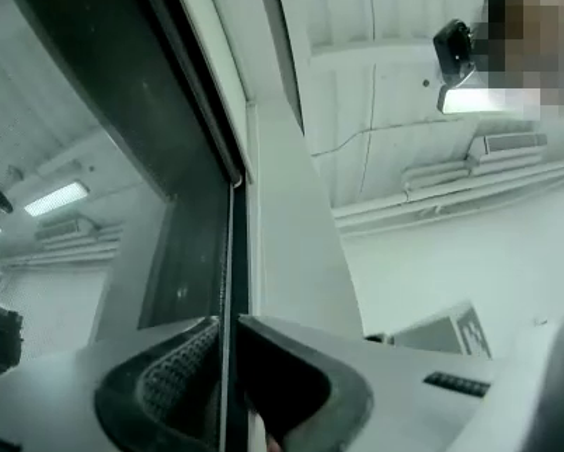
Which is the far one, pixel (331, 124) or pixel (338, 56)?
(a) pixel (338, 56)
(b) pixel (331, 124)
(b)

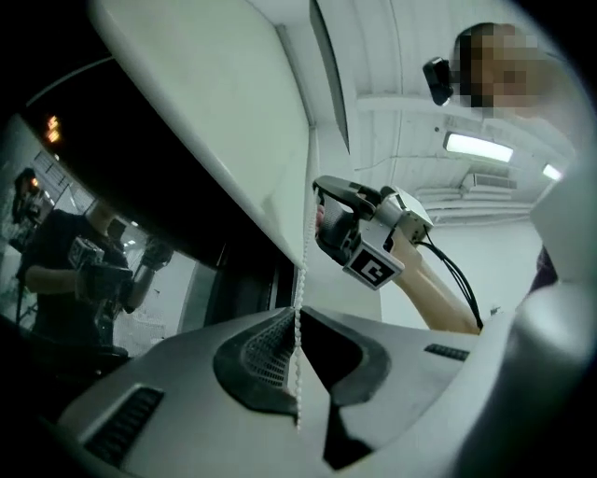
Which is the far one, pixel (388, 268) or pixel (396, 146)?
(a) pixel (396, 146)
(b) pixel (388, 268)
(a)

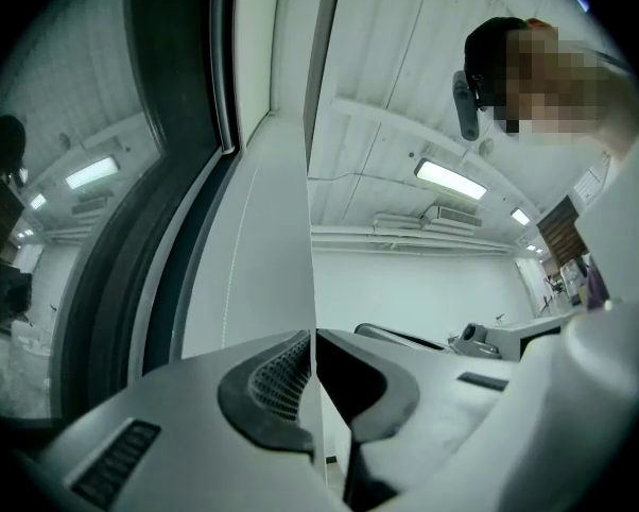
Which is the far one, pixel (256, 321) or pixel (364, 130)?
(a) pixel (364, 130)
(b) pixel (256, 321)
(a)

